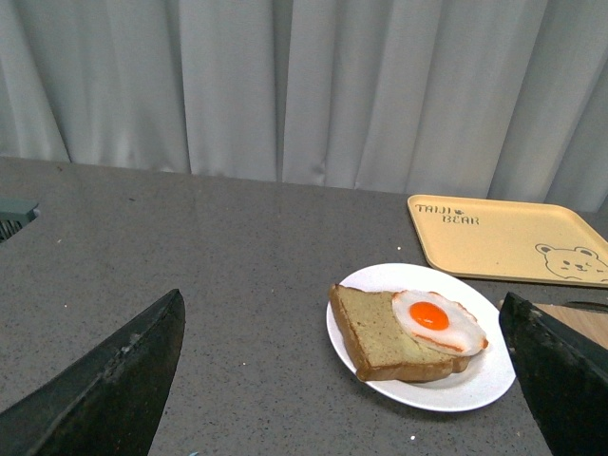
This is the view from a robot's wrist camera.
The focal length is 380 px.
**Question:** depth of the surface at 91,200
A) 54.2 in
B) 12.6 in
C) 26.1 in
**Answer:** C

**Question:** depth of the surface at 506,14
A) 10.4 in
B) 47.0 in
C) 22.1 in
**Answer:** C

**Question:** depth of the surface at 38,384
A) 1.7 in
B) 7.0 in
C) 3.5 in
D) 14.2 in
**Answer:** D

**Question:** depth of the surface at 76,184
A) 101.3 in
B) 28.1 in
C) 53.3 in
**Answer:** B

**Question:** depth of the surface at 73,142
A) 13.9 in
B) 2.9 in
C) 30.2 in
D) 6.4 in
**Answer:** C

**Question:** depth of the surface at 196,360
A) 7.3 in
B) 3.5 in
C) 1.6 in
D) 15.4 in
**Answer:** D

